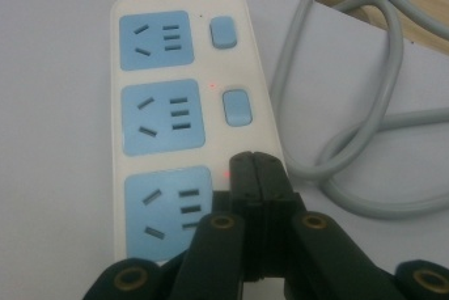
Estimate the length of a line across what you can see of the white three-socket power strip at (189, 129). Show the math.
True span: about 7.0 cm
Edges: (113, 131), (275, 127)
Span in the image = sqrt((275 - 113)^2 + (131 - 127)^2) = 162 px
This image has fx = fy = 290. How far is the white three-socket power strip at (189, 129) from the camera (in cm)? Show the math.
Depth = focal length * true span / span in the image = 290 * 7.0 / 162 = 12.5 cm
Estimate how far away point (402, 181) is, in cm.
14.9
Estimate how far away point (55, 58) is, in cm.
16.9
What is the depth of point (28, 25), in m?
0.177
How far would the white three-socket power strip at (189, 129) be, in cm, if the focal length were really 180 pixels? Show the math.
Depth = focal length * true span / span in the image = 180 * 7.0 / 162 = 7.8 cm
